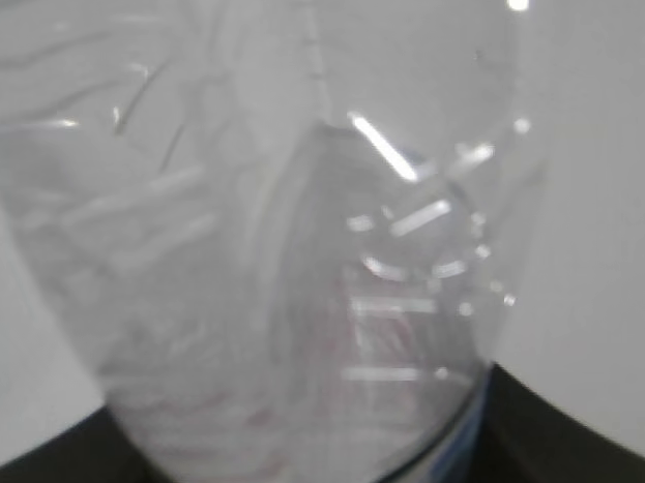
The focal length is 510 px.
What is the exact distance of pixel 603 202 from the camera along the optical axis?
27.8 cm

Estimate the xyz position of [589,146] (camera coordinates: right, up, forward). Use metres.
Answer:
(0.151, 0.054, 0.287)

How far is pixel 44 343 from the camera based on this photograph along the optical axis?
0.318m

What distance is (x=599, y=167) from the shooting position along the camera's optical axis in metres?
0.284

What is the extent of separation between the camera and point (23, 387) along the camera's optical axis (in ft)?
0.978

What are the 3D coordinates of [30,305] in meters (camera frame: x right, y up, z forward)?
(-0.176, -0.039, 0.312)

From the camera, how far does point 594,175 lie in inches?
11.16

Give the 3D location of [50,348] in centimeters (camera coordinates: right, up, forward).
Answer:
(-16.9, -6.6, 32.2)

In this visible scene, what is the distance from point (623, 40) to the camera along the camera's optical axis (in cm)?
29.9

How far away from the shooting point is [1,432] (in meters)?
0.278

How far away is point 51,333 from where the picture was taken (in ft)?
1.062

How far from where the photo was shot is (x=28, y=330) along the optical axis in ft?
1.010
